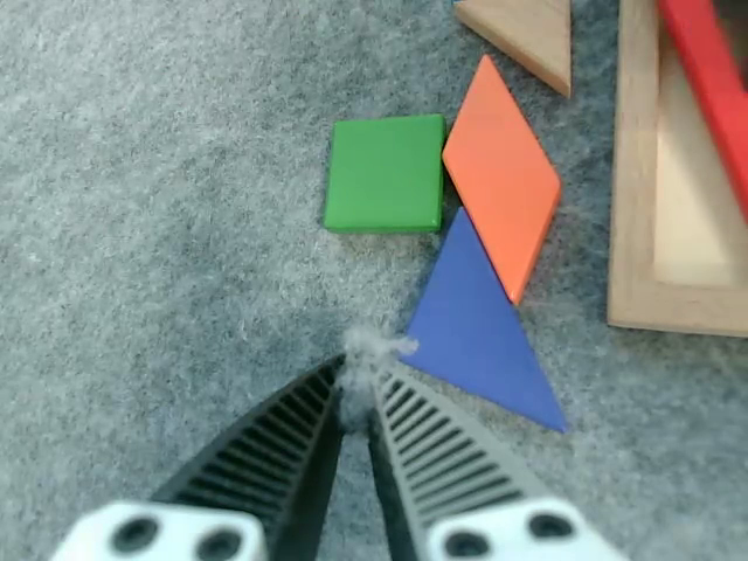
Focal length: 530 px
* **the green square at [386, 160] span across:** 1.4 inches.
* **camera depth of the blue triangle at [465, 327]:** 5.5 inches.
